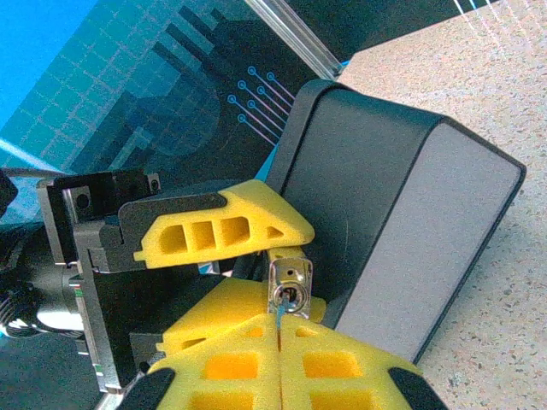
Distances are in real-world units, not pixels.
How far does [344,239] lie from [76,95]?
61.6 cm

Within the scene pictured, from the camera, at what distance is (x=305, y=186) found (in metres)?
0.153

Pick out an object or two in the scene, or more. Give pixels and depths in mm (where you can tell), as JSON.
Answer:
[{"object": "table", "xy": [479, 77], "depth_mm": 368}, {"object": "tin box", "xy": [402, 231], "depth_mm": 130}, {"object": "padlock", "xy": [291, 284], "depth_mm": 117}, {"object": "key", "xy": [279, 314]}]

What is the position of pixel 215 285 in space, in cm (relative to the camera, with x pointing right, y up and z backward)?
(-2.7, -3.6, -15.5)

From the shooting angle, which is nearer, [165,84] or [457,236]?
[457,236]

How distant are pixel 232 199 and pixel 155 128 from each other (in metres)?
0.581

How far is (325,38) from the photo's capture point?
0.701 m

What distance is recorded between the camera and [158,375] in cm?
6.1

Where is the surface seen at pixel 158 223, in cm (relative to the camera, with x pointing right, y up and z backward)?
(-4.2, -0.5, -12.0)

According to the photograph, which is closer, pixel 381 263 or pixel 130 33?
pixel 381 263

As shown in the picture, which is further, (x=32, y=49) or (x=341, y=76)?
(x=341, y=76)

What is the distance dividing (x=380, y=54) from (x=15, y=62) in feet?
1.997

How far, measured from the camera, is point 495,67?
14.08 inches

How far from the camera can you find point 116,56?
1.940 feet

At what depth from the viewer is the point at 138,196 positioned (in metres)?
0.155

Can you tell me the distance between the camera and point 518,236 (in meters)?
0.246

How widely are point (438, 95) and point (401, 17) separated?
0.221 meters

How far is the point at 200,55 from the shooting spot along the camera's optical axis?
0.648 metres
